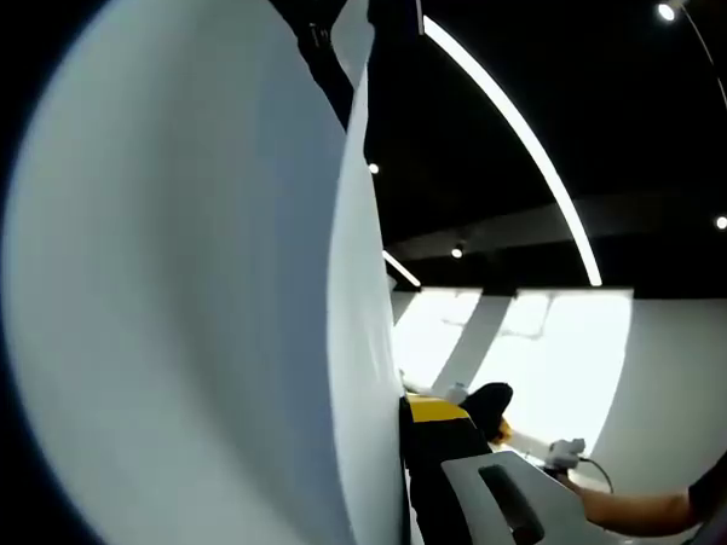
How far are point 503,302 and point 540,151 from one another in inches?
94.31

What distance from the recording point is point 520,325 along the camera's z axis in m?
2.707

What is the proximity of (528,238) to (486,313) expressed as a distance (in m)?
1.343

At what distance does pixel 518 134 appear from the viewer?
1.336m

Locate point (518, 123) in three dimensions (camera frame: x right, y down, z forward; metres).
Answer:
(1.009, -1.021, 1.269)

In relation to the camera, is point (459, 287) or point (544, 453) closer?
point (544, 453)

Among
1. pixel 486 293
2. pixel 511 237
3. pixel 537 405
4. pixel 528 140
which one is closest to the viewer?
pixel 528 140

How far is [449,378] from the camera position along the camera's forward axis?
119.14 inches

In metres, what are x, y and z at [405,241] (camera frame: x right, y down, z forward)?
(0.686, -0.514, 4.100)

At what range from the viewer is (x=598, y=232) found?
1642mm

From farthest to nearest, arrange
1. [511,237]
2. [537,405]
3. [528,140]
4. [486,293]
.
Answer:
[486,293] → [511,237] → [537,405] → [528,140]

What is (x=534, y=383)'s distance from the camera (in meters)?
2.054

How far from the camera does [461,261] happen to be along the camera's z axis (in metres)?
3.713

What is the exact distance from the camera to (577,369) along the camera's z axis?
68.09 inches

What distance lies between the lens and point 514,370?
7.755 feet

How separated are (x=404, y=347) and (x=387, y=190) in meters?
2.626

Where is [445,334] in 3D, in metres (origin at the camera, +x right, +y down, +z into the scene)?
(1.262, 0.959, 3.728)

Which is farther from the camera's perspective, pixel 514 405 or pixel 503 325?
pixel 503 325

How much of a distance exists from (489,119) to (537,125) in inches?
17.20

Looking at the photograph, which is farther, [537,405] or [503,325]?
[503,325]

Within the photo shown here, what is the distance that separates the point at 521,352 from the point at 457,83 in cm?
288.1

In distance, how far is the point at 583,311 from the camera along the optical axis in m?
2.050

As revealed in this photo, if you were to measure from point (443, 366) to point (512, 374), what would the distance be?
1092mm
